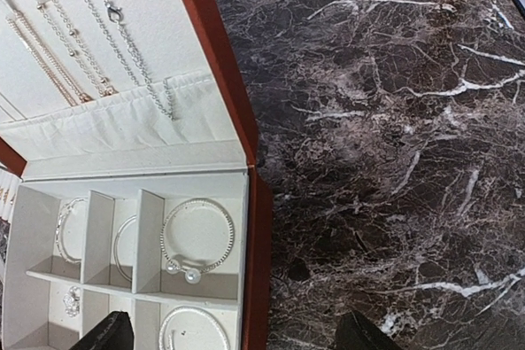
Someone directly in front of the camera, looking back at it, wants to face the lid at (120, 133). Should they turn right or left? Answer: right
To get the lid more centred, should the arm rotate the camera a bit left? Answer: yes
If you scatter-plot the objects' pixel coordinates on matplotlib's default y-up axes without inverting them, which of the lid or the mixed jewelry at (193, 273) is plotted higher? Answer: the mixed jewelry
